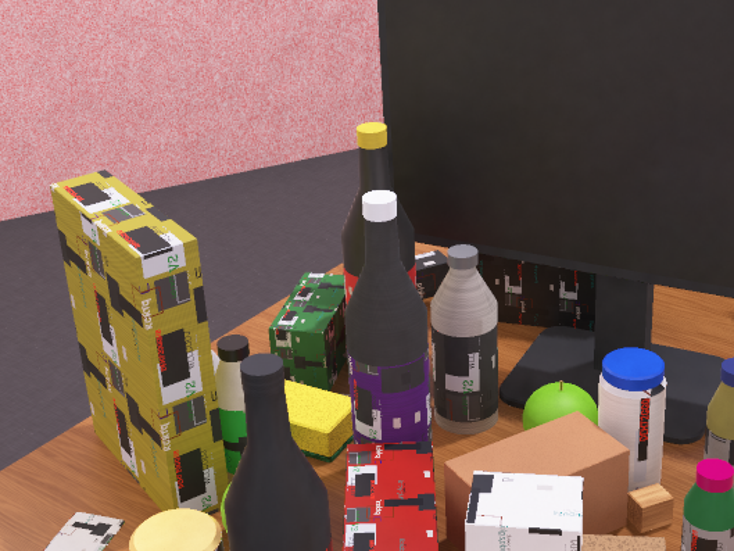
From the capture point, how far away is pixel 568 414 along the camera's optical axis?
123.7cm

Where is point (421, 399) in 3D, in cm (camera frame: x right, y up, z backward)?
(5.0, -11.5, -119.1)

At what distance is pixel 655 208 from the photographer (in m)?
1.269

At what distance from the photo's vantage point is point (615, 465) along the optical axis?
1137 millimetres

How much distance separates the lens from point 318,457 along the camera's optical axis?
4.239ft

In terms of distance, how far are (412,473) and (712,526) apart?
0.262 metres

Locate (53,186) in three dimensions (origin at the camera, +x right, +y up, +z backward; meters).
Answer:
(-0.299, 0.085, -1.222)

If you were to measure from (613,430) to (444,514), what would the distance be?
0.177 m

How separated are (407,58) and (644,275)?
33.0 cm

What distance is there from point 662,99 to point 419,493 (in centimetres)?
43.8

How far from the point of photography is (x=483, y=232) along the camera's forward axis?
4.514ft

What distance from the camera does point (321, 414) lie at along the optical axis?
1.299m

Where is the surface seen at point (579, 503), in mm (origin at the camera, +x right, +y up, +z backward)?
(158, -169, -956)

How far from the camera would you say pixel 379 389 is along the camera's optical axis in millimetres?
1172

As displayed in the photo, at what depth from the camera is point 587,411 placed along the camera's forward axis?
1.245 metres

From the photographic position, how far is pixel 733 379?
1.114 m

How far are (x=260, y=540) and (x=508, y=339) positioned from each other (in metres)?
0.634
